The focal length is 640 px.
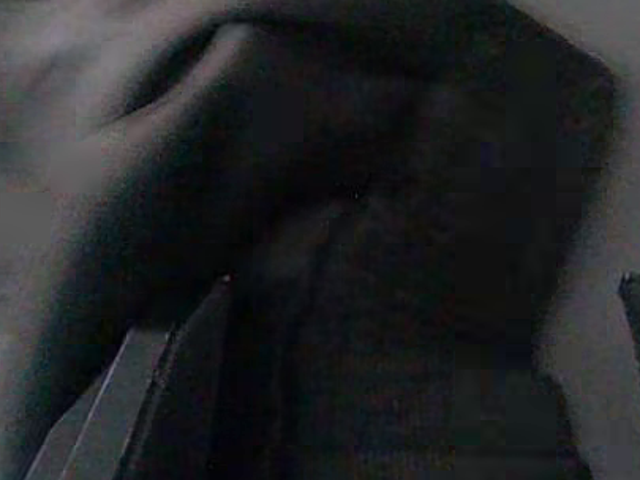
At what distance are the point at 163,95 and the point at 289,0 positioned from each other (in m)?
0.026

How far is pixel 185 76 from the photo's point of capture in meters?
0.101

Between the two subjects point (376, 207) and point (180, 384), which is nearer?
point (180, 384)

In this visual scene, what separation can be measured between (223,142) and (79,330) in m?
0.033

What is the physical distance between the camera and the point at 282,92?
0.102 metres

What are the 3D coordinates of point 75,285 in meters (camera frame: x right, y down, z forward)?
(-0.032, 0.006, 0.086)

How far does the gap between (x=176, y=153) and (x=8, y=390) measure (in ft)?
0.125

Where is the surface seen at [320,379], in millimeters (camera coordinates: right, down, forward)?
(0, 22, 102)

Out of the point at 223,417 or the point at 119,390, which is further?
the point at 223,417

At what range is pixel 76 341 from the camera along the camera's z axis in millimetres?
86

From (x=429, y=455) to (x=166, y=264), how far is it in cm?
4.8

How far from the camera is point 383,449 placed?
97mm

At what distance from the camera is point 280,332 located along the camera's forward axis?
0.104m

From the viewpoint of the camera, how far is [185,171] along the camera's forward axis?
0.303 ft

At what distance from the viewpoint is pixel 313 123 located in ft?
0.349

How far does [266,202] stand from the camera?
0.104 metres

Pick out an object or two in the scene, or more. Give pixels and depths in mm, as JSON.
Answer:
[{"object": "cloth", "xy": [354, 251], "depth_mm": 111}]

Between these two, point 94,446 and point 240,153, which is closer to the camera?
point 94,446
